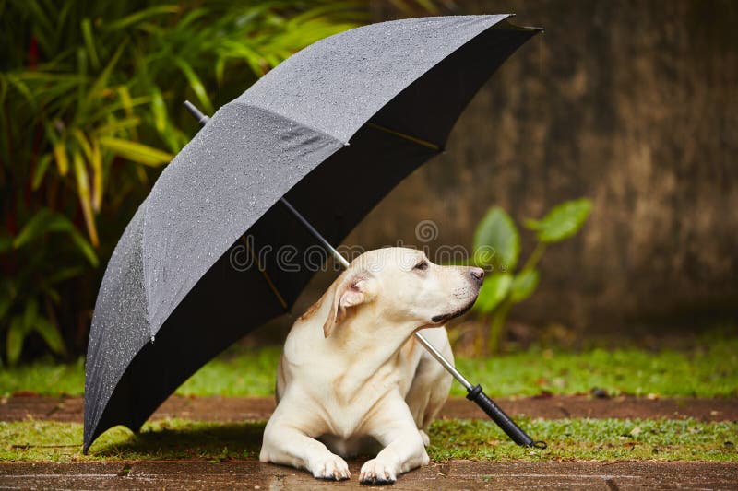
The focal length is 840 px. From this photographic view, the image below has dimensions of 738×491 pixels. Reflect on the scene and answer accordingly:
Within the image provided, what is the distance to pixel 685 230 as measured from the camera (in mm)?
7398

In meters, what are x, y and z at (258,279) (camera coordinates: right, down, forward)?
(-0.52, 0.16, 3.93)

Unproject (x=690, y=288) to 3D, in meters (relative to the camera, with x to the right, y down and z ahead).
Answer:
(2.84, 0.38, 7.39)

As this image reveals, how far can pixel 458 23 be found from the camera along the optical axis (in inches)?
132

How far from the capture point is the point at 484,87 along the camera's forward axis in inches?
291

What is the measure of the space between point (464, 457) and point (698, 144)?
4984 mm

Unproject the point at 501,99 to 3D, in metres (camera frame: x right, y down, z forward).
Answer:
(1.17, -1.30, 7.41)

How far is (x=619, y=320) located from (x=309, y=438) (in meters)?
4.79

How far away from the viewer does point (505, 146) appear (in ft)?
24.3

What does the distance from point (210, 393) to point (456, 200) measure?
118 inches

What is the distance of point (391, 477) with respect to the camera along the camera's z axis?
294 cm

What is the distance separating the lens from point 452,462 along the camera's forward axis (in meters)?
3.36

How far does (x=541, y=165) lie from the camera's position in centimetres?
739

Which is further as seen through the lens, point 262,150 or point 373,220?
point 373,220

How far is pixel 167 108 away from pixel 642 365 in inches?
160

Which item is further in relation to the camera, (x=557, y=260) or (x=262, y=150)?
(x=557, y=260)

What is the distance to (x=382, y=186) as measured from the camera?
165 inches

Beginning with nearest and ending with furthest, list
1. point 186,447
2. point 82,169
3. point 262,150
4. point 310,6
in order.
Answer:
point 262,150
point 186,447
point 82,169
point 310,6

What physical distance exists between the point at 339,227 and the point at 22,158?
3140 mm

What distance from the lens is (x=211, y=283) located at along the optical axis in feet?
12.0

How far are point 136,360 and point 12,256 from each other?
3383mm

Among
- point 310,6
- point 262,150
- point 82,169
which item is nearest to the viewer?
point 262,150

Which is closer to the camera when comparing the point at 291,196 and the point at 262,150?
the point at 262,150
